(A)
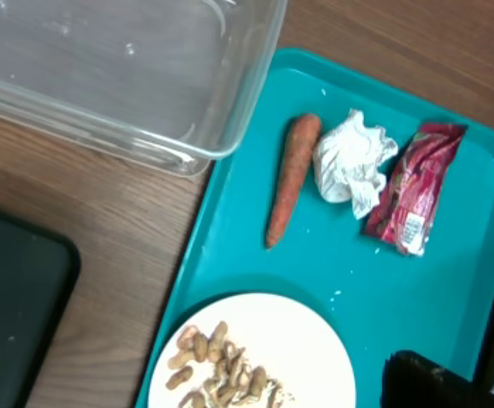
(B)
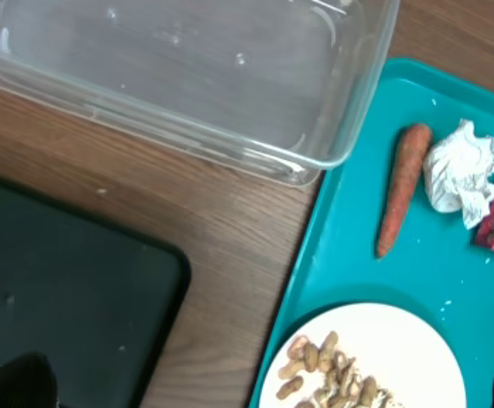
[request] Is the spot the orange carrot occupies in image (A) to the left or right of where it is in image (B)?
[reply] Left.
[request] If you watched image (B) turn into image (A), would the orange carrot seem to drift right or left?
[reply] Left.
